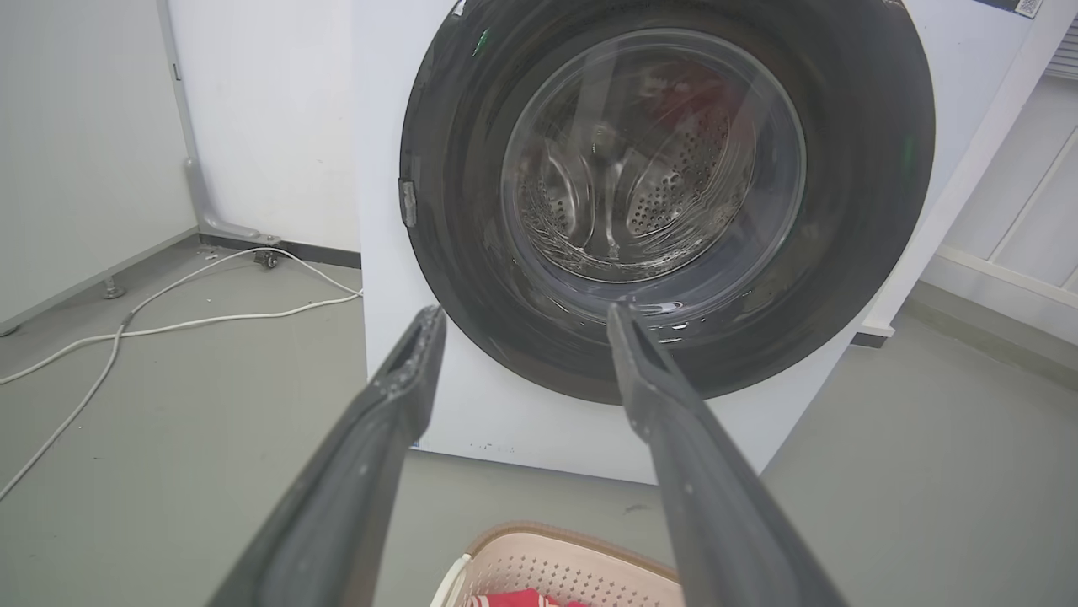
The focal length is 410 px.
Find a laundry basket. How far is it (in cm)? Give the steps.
Location: (557, 565)
Endpoints: (454, 564), (663, 564)
Span in pixels = 663 − 454 = 209 px
Real span ≈ 21.9 cm
Distance = focal length × real span / span in pixels = 410 × 21.9 / 209 = 43.0 cm
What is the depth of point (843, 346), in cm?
51.0
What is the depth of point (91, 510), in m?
0.525
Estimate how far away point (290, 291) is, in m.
1.045
